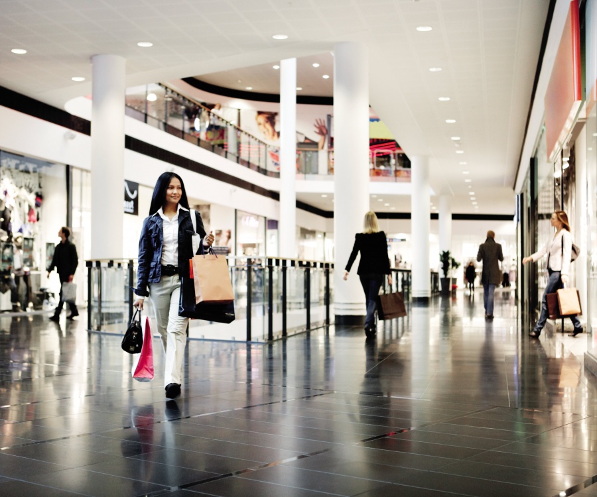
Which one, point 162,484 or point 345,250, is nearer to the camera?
point 162,484

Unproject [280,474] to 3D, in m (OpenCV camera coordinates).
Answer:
(-0.07, 0.91, 2.92)

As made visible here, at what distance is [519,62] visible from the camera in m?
12.4

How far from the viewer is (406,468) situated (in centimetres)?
299

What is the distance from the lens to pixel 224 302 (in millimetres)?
4797

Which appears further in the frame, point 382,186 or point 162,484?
point 382,186

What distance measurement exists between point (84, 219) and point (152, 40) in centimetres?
764

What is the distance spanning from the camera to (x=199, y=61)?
1219cm

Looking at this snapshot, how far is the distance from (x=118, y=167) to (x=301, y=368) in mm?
6869

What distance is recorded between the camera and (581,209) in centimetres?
921

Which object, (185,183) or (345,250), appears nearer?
(345,250)

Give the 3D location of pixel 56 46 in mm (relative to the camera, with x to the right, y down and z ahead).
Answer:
(-3785, -3154, 11297)

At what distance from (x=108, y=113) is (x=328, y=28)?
3891 mm

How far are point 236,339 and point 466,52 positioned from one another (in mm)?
6330

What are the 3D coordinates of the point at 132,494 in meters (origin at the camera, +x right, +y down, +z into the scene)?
(-0.61, 0.90, 2.65)

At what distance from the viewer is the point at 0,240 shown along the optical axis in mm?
14484

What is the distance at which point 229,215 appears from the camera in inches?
1035

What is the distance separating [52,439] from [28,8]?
7.66m

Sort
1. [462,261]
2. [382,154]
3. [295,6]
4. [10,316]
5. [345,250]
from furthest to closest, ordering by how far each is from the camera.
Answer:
1. [462,261]
2. [382,154]
3. [10,316]
4. [345,250]
5. [295,6]

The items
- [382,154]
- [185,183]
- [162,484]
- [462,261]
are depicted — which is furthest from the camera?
[462,261]

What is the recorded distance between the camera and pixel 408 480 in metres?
2.81

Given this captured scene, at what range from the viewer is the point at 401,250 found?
43281 millimetres

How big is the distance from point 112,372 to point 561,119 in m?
5.37
